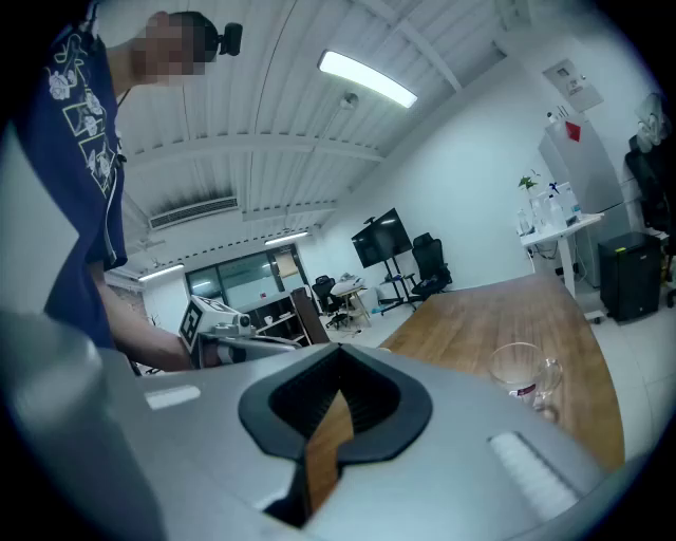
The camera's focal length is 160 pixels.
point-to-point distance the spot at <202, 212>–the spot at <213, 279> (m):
2.30
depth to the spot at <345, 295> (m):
2.89
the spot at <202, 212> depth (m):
1.99
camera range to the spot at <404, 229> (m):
2.38
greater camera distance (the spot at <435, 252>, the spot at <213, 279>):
spot at <213, 279>
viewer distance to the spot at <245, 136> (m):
1.39
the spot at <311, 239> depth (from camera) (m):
4.50
